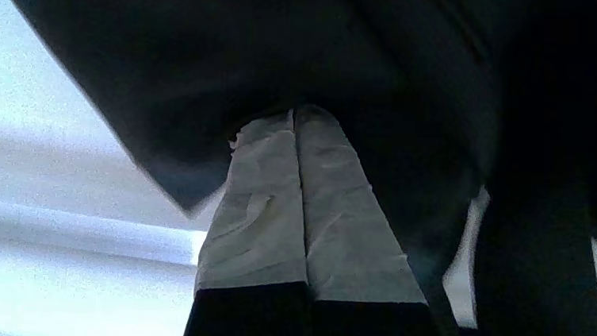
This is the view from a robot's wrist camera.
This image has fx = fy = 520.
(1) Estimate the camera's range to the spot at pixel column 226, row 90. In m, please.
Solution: Its depth is about 0.150 m.
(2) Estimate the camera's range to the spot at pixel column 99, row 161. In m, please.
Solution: Its depth is about 0.165 m.
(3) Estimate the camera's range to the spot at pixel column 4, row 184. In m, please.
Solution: Its depth is about 0.161 m.
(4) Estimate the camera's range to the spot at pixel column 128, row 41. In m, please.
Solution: Its depth is about 0.145 m.
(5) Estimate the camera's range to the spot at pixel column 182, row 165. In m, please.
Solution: Its depth is about 0.162 m.
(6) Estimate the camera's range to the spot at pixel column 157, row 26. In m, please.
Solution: Its depth is about 0.142 m.
